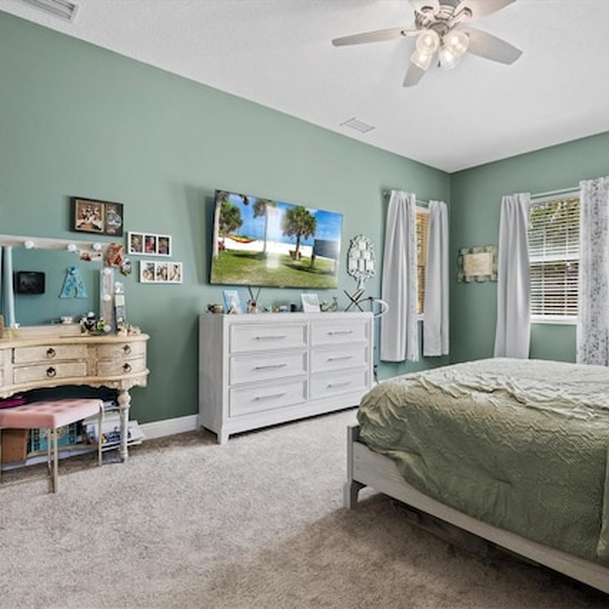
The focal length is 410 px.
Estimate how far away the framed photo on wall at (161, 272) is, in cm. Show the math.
Opposite edges: (138, 271), (183, 272)
Real size ≈ 35.3 cm
Size in the image = √((183 − 138)² + (272 − 271)²) = 45 px
Depth = focal length × real size / size in the image = 410 × 35.3 / 45 = 321.6 cm
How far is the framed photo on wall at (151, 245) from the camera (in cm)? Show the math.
Opposite edges: (127, 243), (171, 246)
Real size ≈ 34.5 cm
Size in the image = √((171 − 127)² + (246 − 243)²) = 44 px
Depth = focal length × real size / size in the image = 410 × 34.5 / 44 = 321.5 cm
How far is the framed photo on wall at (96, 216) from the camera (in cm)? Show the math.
Opposite edges: (70, 214), (123, 220)
Real size ≈ 38.6 cm
Size in the image = √((123 − 70)² + (220 − 214)²) = 53 px
Depth = focal length × real size / size in the image = 410 × 38.6 / 53 = 298.6 cm
